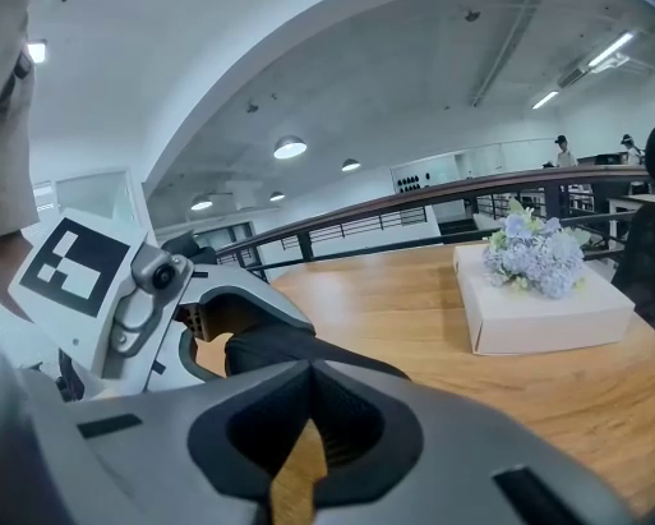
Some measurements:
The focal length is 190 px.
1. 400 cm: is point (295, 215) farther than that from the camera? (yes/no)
yes
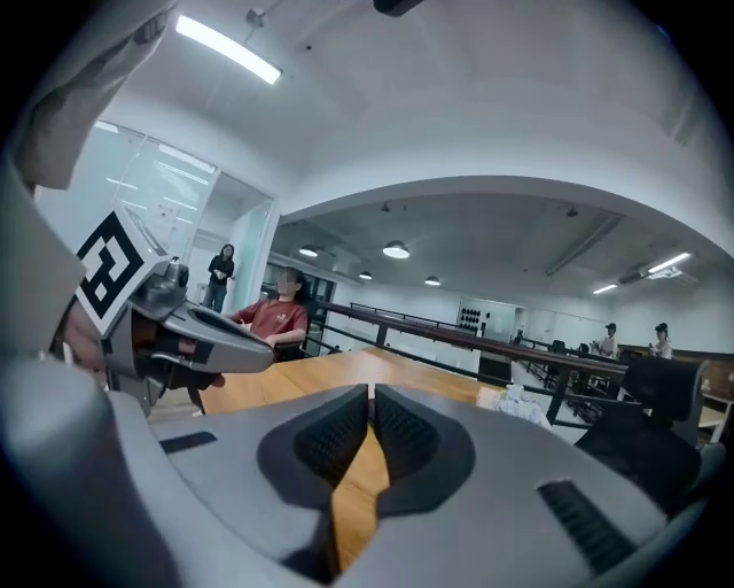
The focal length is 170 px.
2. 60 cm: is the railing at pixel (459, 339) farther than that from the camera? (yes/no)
yes
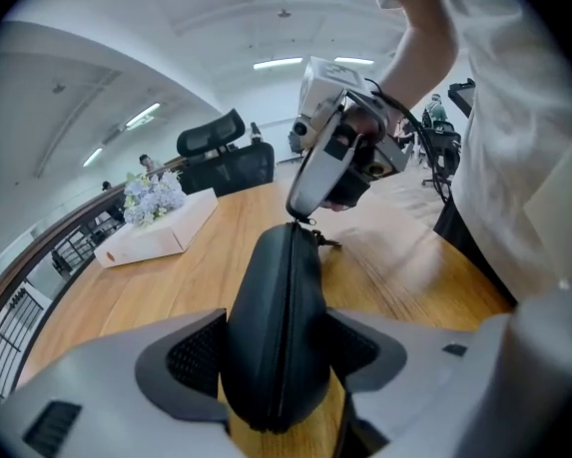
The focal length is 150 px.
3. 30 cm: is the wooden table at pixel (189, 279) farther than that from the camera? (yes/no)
no
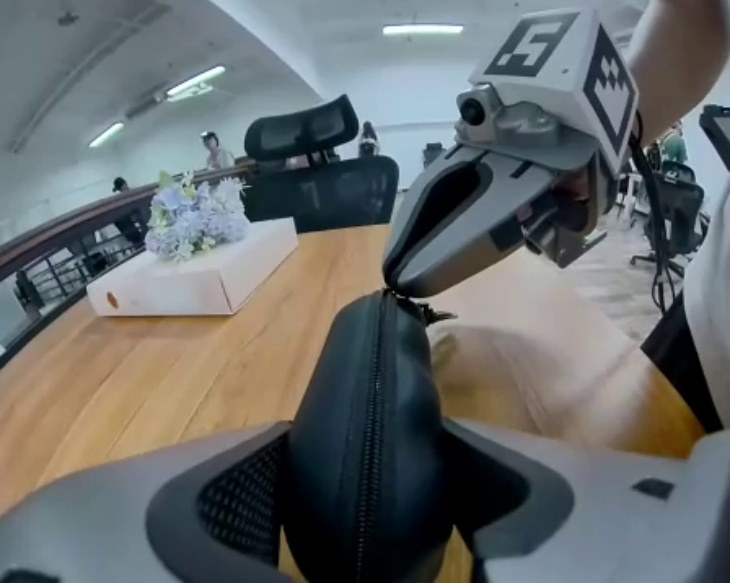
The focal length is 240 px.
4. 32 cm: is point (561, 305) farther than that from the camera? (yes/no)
no
